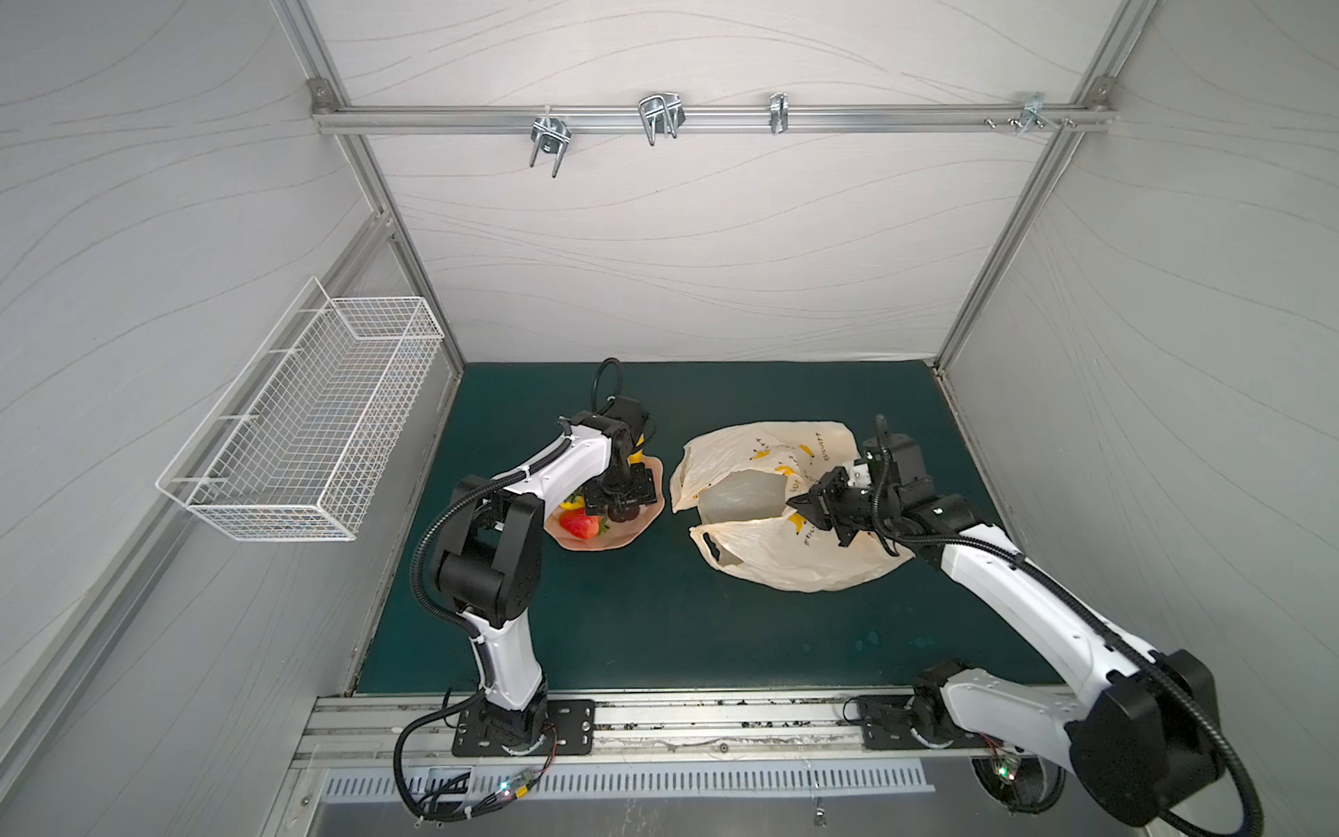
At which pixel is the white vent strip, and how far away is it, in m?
(410, 785), 0.713 m
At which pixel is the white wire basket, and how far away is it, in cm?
(302, 443), 70.0 cm
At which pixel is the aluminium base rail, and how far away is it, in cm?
(342, 733), 75.8 cm
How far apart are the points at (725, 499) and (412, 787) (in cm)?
64.3
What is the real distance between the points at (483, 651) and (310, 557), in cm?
39.2
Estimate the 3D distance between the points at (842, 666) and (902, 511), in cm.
33.4
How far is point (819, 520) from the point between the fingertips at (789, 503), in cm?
8.2
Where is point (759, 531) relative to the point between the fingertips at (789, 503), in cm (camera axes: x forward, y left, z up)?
-5.8, 5.7, -3.1
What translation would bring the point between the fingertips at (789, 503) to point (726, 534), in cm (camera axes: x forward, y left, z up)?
-6.0, 10.5, -3.6
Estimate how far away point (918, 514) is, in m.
0.59
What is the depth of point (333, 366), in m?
0.78
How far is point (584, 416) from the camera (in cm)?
71.6
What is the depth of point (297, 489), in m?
0.65
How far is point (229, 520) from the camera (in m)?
0.57
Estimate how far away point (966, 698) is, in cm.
61.6
